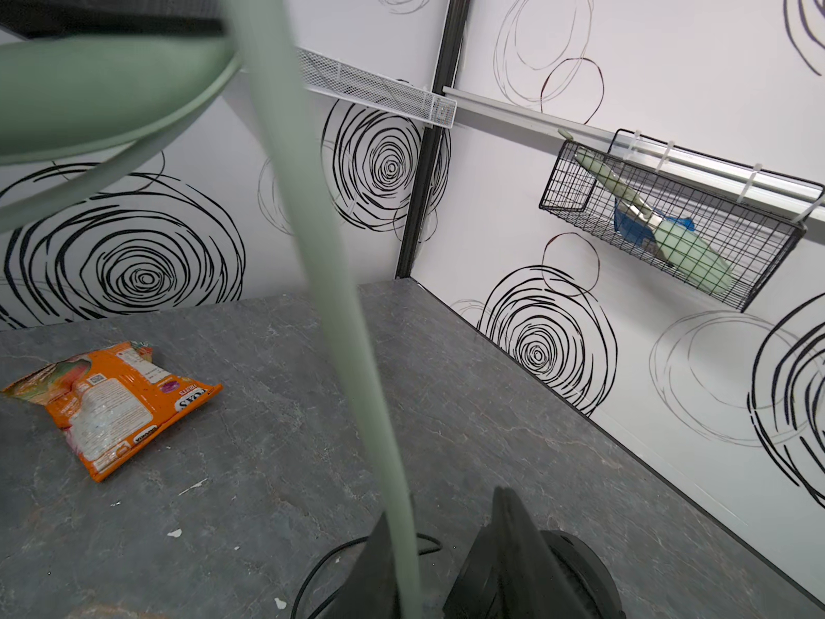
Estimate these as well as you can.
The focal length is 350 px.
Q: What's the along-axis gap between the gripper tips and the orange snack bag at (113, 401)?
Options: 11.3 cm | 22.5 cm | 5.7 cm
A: 22.5 cm
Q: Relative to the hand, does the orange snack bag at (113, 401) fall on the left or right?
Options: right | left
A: left
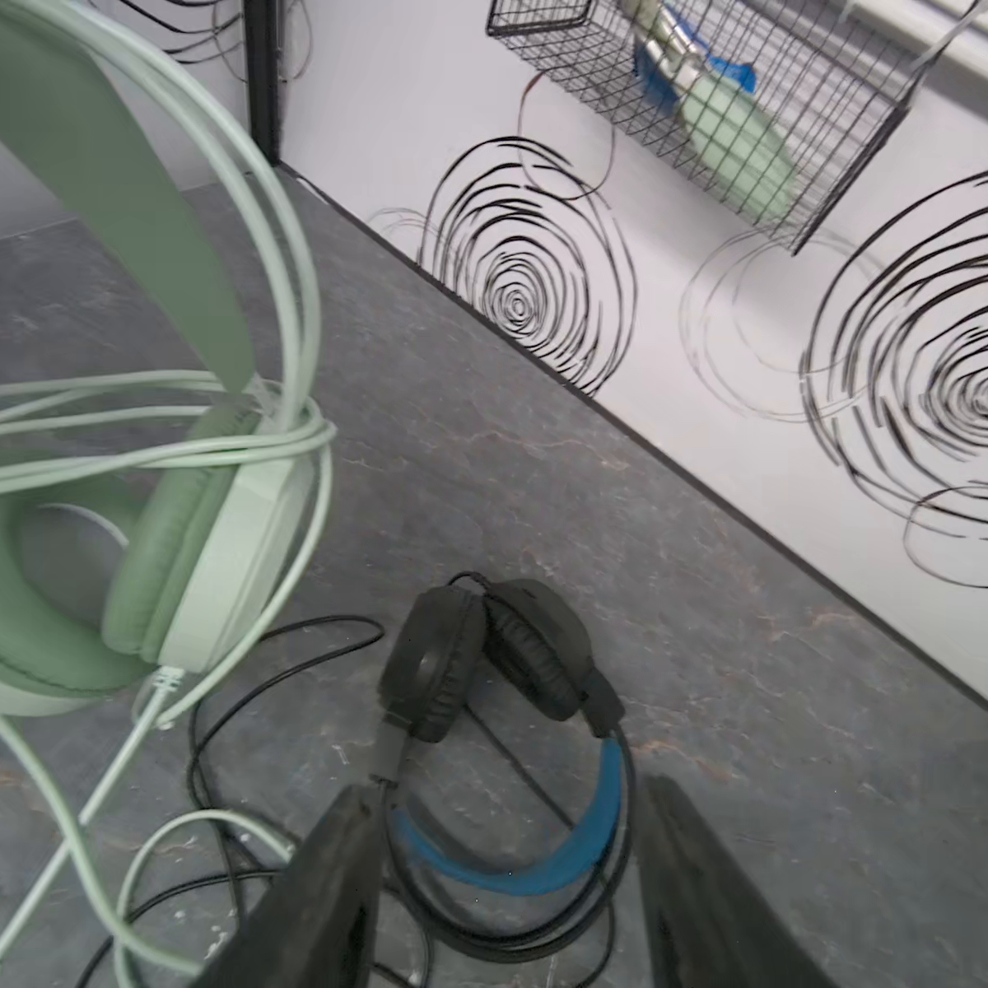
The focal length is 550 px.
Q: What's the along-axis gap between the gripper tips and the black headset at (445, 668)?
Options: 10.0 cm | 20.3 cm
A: 20.3 cm
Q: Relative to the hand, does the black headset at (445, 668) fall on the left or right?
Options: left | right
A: left
